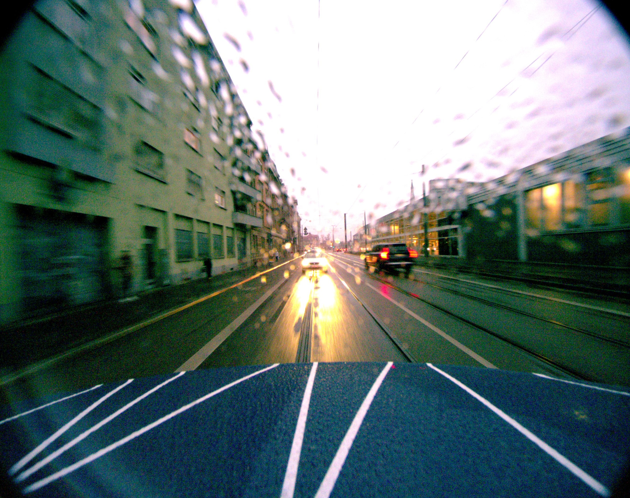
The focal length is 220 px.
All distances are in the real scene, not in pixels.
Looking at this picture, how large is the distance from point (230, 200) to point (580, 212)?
21.6m

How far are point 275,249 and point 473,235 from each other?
27.8 meters

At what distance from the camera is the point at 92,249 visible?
719 centimetres

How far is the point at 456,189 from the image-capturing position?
1814 centimetres

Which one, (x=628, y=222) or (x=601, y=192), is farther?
(x=601, y=192)

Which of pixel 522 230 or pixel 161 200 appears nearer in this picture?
pixel 161 200

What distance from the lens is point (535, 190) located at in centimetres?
1317

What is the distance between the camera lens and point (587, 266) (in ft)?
35.2

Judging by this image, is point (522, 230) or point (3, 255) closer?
point (3, 255)

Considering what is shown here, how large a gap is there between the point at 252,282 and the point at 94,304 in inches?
256

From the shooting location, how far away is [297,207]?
7752cm

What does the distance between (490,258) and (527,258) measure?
9.50 feet

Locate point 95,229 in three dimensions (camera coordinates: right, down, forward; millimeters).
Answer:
(-7275, -705, 7277)

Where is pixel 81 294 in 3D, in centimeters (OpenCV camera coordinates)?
(-718, 131, 678)

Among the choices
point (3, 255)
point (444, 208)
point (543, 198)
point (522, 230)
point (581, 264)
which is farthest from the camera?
point (444, 208)

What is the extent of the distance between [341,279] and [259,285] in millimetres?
4267

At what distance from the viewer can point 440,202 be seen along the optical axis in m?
18.3

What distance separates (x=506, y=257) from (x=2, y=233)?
22684mm

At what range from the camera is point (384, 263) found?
11.4 meters

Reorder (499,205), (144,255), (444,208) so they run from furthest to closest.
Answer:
1. (444,208)
2. (499,205)
3. (144,255)

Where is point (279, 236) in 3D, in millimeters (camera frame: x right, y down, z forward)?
(-6770, -2705, 41199)

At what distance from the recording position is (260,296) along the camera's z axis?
842 centimetres

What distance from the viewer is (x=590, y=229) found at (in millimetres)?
10560
